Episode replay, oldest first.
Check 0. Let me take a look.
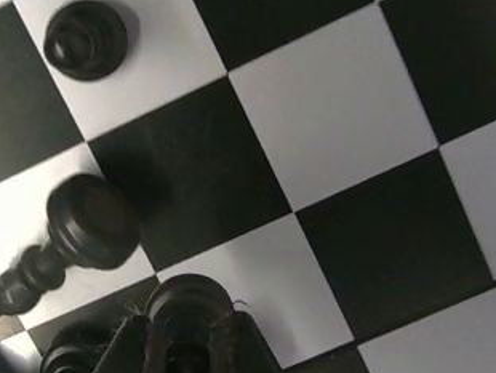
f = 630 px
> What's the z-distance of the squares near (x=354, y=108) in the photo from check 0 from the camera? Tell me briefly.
About 12.6 cm.
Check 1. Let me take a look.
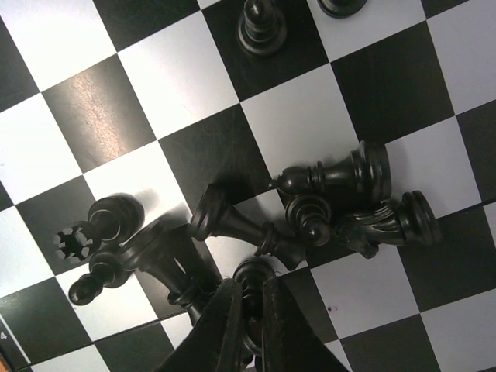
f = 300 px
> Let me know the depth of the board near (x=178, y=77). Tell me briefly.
Maybe 10.1 cm.
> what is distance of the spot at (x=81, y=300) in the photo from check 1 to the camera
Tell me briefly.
Approximately 9.5 cm.
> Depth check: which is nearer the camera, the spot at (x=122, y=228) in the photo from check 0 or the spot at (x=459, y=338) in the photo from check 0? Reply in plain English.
The spot at (x=122, y=228) in the photo from check 0, by the look of it.
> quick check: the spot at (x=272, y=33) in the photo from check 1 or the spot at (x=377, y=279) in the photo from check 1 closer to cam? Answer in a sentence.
The spot at (x=272, y=33) in the photo from check 1 is the nearer one.
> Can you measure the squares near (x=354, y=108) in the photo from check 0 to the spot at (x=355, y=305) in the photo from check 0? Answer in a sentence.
I get 4.2 cm.
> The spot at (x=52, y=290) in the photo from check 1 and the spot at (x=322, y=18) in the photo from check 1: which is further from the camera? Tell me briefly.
Probably the spot at (x=52, y=290) in the photo from check 1.
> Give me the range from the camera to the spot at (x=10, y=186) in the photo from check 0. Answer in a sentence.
That's 12.6 cm.
